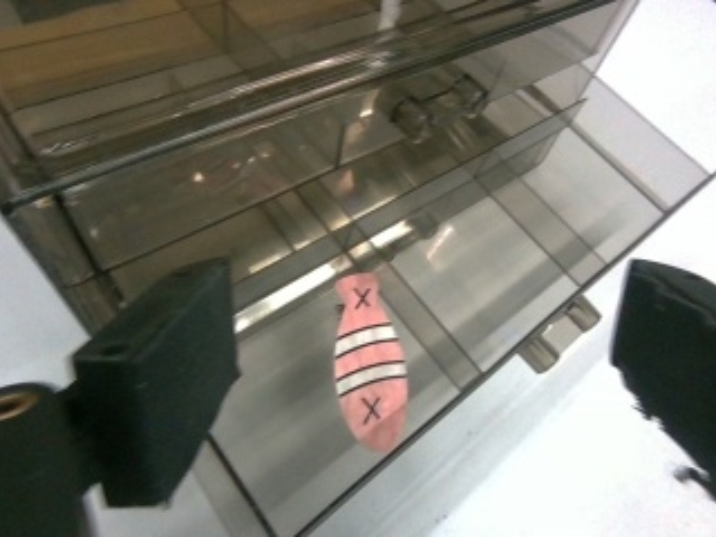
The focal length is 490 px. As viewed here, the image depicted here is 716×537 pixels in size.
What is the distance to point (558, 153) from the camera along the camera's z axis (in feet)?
0.905

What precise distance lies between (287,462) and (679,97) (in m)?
0.366

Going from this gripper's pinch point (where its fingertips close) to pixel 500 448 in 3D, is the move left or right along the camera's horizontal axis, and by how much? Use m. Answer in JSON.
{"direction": "right", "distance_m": 0.040}

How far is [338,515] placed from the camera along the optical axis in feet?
0.534

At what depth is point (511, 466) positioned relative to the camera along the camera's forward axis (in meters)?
0.180

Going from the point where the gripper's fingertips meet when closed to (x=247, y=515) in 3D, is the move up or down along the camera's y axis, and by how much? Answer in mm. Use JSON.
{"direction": "down", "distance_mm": 48}

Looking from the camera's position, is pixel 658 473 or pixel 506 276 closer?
pixel 658 473

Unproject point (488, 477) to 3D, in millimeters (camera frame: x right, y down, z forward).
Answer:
(48, 77, 176)

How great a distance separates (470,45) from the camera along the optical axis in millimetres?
145

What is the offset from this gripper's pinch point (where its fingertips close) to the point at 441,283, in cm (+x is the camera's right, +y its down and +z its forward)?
(2.4, -0.1, 10.8)

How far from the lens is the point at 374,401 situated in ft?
0.485

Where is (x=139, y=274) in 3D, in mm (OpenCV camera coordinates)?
(-55, 1, 124)

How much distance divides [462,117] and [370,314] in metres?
0.070

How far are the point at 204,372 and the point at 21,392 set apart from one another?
2.6cm

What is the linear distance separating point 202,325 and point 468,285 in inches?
6.33

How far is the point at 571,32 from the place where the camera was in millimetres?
178

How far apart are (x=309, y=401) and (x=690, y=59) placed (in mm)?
409

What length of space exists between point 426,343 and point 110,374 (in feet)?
0.504

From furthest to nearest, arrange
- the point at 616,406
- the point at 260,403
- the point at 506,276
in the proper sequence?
1. the point at 506,276
2. the point at 616,406
3. the point at 260,403

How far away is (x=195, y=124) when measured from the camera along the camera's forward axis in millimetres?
106

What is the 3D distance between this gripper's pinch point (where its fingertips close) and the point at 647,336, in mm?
47

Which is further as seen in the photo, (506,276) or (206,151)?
(506,276)

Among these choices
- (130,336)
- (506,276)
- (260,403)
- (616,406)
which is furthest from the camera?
(506,276)

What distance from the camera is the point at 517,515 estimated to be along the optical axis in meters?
0.171

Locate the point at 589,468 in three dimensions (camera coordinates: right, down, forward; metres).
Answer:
(0.090, 0.078, 0.183)

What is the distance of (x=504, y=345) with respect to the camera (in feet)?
0.681

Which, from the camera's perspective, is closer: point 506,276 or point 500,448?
point 500,448
